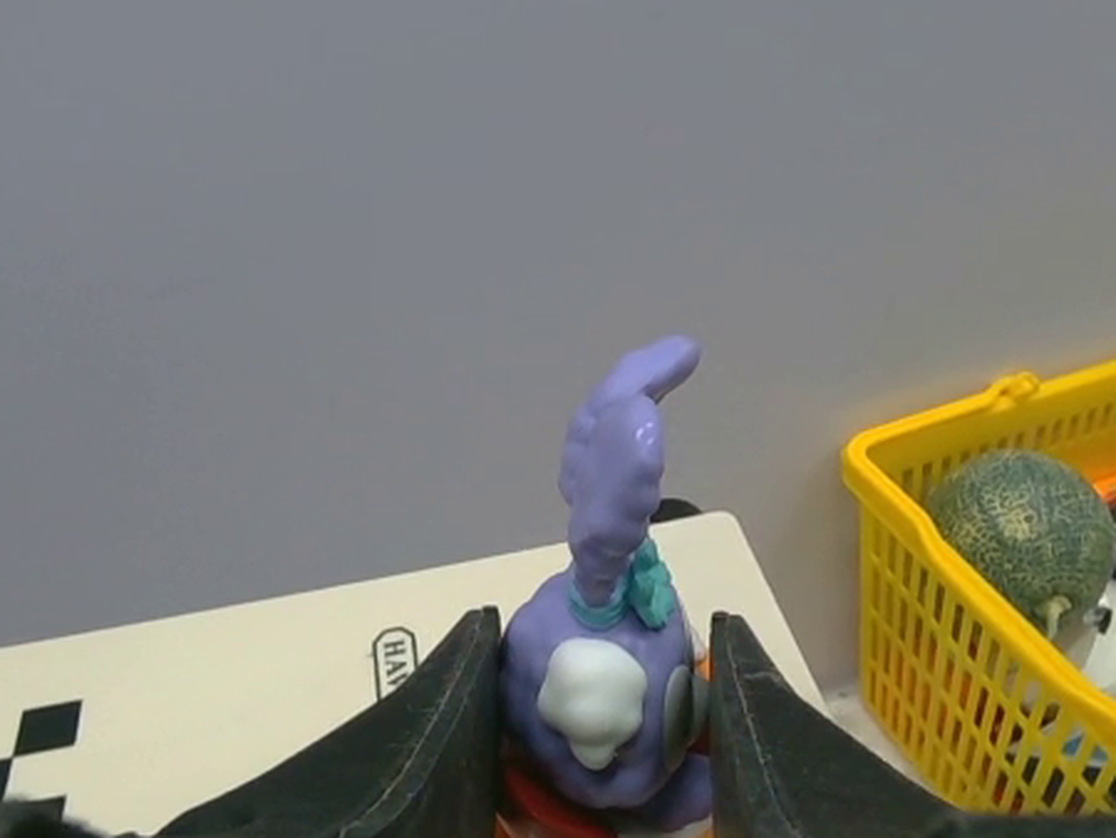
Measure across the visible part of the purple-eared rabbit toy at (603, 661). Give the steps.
Real size ≈ 5.8 cm
Edge pixels: (596, 387), (608, 813)
Apparent size = sqrt((608 - 596)^2 + (813 - 387)^2) = 426 px
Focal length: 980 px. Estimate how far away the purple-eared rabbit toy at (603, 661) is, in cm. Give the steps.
Depth = focal length * real size / apparent size = 980 * 5.8 / 426 = 13.3 cm
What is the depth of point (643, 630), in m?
0.130
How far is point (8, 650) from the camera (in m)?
0.225
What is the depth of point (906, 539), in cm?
55.8
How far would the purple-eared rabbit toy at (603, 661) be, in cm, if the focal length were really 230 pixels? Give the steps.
Depth = focal length * real size / apparent size = 230 * 5.8 / 426 = 3.1 cm
